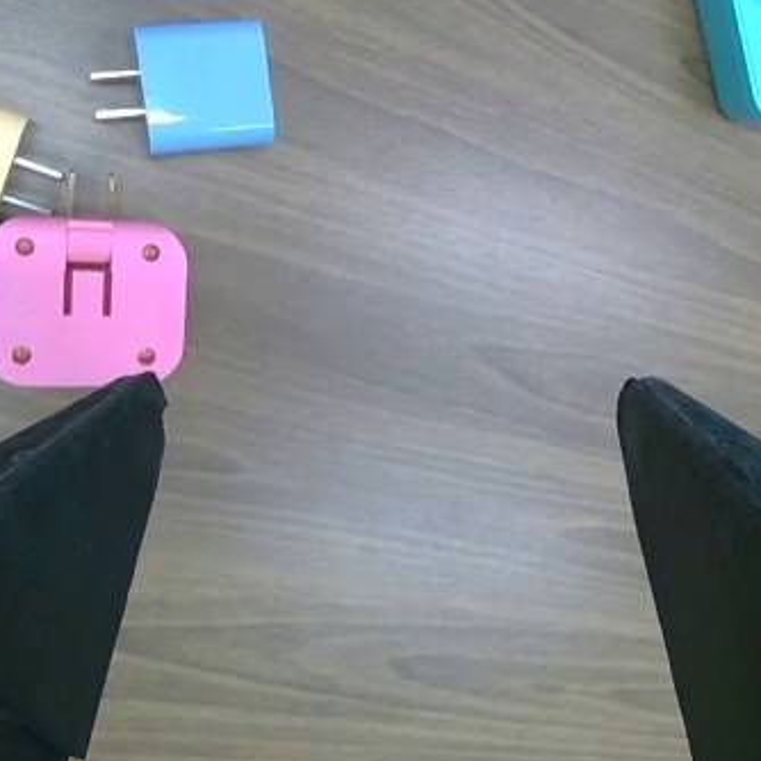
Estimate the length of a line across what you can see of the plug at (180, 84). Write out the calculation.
Actual span ~ 4.2 cm
Opposite edges: (175, 23), (187, 152)
Span in pixels = sqrt((187 - 175)**2 + (152 - 23)**2) = 130 px
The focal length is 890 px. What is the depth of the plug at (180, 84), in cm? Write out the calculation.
Distance = focal length * actual span / span in pixels = 890 * 4.2 / 130 = 28.8 cm
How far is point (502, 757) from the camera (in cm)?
39.8
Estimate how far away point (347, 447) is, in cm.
35.4
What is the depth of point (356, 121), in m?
0.34
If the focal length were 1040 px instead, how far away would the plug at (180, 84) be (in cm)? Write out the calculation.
Distance = focal length * actual span / span in pixels = 1040 * 4.2 / 130 = 33.6 cm
